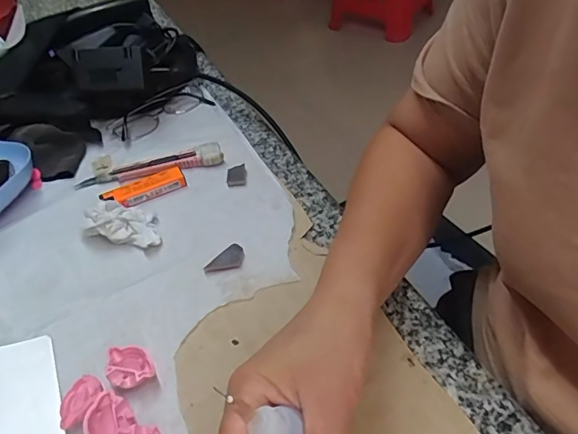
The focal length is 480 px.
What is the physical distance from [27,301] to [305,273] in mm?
223

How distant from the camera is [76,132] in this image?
1.748ft

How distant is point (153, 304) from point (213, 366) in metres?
0.075

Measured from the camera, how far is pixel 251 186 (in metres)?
0.458

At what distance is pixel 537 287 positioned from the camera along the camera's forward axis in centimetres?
26.1

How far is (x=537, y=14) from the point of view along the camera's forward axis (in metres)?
0.240

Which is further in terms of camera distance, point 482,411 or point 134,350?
point 134,350

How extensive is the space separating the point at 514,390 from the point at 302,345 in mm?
169

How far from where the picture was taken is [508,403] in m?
0.298

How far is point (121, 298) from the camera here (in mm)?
379

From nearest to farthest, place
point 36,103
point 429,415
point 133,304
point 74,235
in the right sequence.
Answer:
point 429,415
point 133,304
point 74,235
point 36,103

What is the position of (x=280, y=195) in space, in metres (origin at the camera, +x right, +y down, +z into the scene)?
(-0.008, -0.020, 0.446)

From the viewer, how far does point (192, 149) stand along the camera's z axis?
0.493 m

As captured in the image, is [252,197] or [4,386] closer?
[4,386]

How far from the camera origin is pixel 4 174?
1.660 feet

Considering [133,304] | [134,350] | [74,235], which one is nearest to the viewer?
[134,350]

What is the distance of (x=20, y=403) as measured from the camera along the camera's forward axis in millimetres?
317

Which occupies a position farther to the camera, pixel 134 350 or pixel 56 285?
pixel 56 285

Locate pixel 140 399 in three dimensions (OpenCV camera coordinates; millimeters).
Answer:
(-99, 121, 319)

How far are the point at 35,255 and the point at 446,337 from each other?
1.140 ft

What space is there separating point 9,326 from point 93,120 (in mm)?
276

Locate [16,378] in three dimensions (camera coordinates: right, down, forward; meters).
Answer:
(-0.187, 0.111, 0.330)

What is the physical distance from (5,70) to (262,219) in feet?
1.273
